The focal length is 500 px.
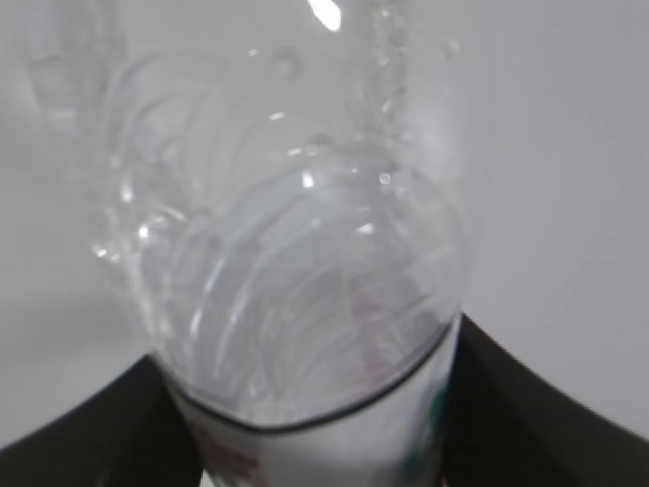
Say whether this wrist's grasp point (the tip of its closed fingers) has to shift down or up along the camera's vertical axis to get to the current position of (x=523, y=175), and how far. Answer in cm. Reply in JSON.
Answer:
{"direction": "up", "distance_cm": 5.7}

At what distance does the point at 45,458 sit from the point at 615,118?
321mm

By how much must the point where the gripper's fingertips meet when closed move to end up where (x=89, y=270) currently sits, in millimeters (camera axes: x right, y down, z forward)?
(-111, -4, 116)

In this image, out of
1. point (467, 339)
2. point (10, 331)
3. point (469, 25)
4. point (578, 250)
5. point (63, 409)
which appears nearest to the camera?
point (467, 339)

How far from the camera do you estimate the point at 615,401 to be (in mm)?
284

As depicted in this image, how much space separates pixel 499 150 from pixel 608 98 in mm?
67

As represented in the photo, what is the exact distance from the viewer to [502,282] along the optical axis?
0.321 metres

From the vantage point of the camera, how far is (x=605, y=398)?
0.286m

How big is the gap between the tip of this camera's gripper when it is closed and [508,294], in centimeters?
23.1

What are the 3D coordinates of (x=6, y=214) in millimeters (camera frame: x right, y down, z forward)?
(-129, -4, 202)

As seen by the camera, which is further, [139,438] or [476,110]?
[476,110]

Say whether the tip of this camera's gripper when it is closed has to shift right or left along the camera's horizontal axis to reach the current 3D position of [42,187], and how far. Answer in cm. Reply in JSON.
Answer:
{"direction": "left", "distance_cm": 12.0}

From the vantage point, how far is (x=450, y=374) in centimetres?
9.5

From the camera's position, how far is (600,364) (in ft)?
0.948

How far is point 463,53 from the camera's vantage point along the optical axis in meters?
0.336

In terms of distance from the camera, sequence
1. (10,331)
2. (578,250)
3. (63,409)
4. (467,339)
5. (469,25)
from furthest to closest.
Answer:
(469,25) → (578,250) → (63,409) → (10,331) → (467,339)

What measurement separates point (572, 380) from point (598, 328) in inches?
1.38

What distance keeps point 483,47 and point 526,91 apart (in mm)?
43

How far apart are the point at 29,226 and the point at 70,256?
2.3 centimetres

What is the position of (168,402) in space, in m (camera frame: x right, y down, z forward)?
(-0.025, 0.028, 0.079)

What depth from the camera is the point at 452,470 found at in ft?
0.315

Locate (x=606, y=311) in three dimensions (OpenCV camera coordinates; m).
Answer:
(0.161, 0.050, 0.289)

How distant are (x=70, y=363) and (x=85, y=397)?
23mm

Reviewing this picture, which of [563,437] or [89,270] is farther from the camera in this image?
[89,270]

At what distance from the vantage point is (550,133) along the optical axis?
0.312m

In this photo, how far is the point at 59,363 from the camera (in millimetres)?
235

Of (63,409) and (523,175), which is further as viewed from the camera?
(523,175)
